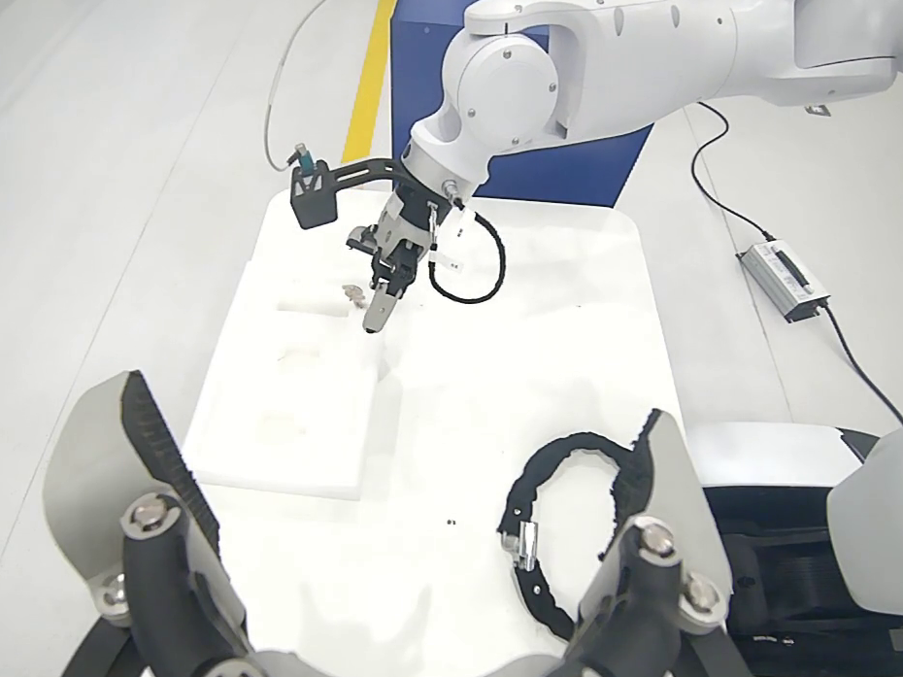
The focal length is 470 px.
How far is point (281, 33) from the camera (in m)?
2.137
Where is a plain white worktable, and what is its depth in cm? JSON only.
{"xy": [392, 589], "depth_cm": 47.9}
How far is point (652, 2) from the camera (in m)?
0.310
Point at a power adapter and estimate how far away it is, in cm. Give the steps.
Pixel: (772, 264)
Endpoints: (757, 244), (813, 315)
Span in the image = √((813 - 757)² + (315 - 244)²) = 90 px
Actual span ≈ 28.7 cm
Distance = focal length · actual span / span in the image = 470 · 28.7 / 90 = 149.9 cm
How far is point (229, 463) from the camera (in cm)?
50.3
